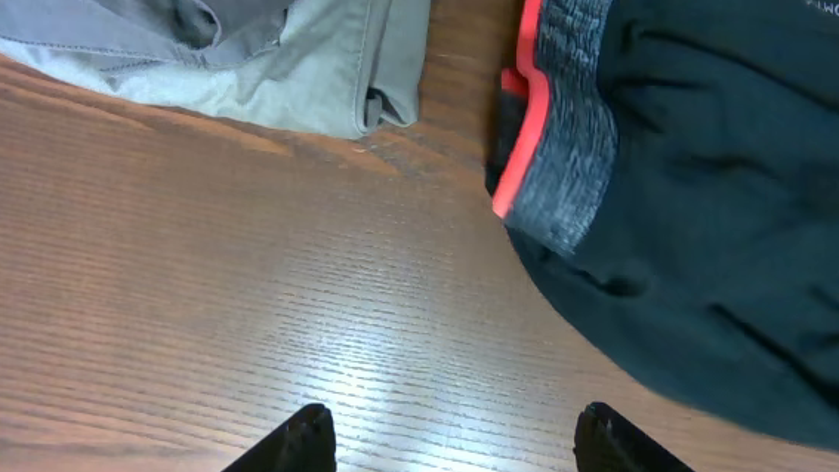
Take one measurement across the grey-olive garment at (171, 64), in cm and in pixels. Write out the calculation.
Real span ≈ 19.0 cm
Edge pixels: (27, 64), (422, 64)
Apparent span = 422 - 27 = 395 px
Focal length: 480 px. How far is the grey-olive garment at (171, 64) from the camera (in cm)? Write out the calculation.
Distance = focal length · real span / apparent span = 480 · 19.0 / 395 = 23.1 cm
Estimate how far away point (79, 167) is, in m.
0.261
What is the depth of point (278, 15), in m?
0.228
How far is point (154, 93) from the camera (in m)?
0.238
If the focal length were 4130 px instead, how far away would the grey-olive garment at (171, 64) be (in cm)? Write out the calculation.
Distance = focal length · real span / apparent span = 4130 · 19.0 / 395 = 198.7 cm
